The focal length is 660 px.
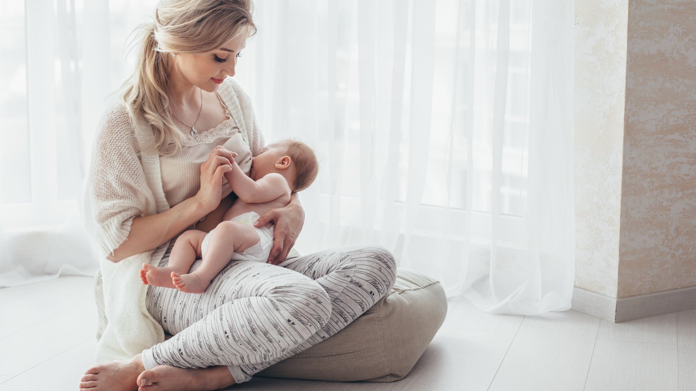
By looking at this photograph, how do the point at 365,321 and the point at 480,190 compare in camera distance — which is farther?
the point at 480,190

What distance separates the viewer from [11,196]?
2764mm

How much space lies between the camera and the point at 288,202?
6.22ft

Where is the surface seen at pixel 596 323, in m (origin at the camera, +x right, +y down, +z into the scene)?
(0.82, 0.43, 2.17)

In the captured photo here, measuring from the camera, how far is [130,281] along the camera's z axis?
172 centimetres

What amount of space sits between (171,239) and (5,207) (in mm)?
1405

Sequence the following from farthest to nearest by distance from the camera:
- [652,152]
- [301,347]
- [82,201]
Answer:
[82,201] > [652,152] > [301,347]

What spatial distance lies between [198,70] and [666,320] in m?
1.69

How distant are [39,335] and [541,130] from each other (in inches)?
69.9

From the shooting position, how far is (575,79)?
2262 millimetres

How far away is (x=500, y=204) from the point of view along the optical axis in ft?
7.55

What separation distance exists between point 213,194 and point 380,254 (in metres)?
0.46

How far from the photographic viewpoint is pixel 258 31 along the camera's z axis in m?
2.69

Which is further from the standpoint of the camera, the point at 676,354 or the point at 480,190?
the point at 480,190

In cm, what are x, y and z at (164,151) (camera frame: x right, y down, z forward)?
(-49, -12, 174)

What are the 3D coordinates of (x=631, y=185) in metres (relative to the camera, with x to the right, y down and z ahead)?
(0.93, -0.03, 2.15)

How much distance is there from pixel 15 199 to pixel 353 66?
154 centimetres

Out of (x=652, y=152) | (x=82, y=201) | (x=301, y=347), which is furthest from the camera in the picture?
(x=82, y=201)

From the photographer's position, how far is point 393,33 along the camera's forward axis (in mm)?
2458

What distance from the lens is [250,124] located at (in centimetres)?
202

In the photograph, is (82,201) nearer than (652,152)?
No

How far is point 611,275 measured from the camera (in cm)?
220

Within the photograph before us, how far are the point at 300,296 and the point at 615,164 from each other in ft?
3.99
